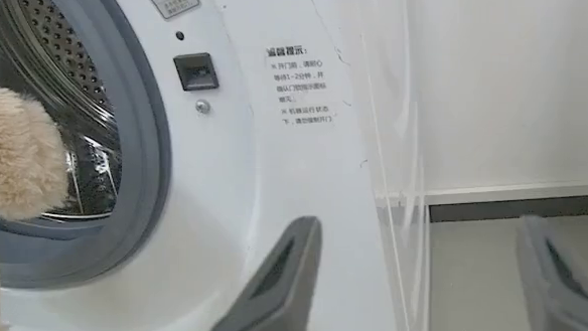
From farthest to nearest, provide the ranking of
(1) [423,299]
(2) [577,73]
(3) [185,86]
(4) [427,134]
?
(4) [427,134] > (2) [577,73] > (1) [423,299] > (3) [185,86]

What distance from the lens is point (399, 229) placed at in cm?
44.3

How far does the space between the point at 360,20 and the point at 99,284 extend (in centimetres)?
31.2

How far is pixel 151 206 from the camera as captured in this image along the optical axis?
39.6 centimetres

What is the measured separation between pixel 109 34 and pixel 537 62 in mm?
656

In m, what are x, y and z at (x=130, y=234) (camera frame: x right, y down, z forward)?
(-0.122, 0.054, 0.414)

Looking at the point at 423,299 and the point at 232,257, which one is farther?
the point at 423,299

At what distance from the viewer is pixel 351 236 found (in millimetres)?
340

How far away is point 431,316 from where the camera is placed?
742 millimetres

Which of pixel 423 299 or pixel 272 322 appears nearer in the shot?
pixel 272 322

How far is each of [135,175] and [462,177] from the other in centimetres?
67.0

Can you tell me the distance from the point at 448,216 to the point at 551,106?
11.84 inches

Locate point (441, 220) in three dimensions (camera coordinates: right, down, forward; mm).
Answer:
(295, 110, 966)

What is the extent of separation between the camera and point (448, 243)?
2.937 ft

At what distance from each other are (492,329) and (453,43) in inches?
17.96

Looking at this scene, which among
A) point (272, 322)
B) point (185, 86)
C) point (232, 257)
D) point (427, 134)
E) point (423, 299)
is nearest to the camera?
point (272, 322)

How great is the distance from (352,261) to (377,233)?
0.100 ft

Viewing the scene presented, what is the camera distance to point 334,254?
350 millimetres

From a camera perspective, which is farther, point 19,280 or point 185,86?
point 19,280

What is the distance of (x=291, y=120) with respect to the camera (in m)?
0.308

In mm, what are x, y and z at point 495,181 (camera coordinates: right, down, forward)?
(376, 27, 883)

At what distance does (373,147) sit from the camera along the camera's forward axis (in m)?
0.328

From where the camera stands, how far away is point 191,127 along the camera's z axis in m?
0.354
